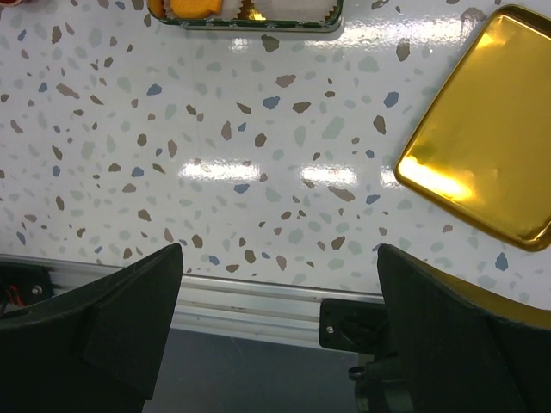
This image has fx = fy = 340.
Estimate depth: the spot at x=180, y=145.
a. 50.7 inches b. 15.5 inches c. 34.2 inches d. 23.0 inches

b

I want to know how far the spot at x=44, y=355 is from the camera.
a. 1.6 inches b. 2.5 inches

b

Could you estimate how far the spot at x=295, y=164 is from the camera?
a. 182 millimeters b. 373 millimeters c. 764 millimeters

b

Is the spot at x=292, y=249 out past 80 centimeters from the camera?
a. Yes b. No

b

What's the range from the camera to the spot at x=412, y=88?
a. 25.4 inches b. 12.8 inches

b

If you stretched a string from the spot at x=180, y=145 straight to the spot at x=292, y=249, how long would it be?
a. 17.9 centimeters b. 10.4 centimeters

a

